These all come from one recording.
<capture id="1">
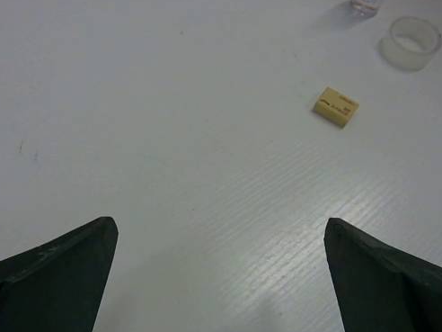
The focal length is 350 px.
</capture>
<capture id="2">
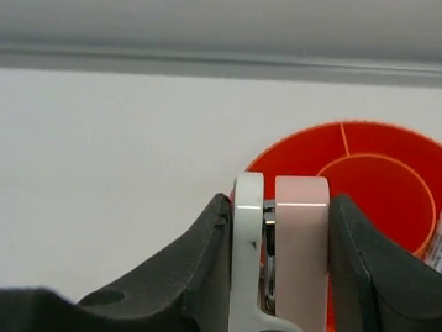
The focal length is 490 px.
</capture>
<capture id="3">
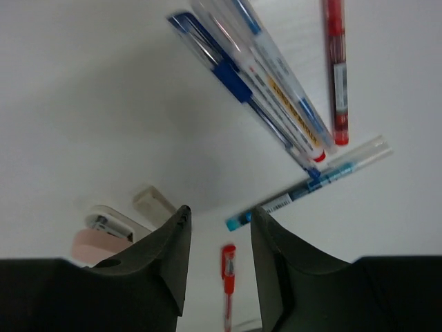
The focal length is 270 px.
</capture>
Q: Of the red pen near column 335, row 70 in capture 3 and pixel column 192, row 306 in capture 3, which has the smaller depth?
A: The red pen near column 335, row 70 in capture 3.
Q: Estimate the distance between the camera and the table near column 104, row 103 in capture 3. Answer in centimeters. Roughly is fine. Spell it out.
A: Eighteen centimetres.
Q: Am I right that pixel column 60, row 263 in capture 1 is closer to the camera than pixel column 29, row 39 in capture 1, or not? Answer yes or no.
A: Yes.
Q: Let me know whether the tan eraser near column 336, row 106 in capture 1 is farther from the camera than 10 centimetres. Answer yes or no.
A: Yes.
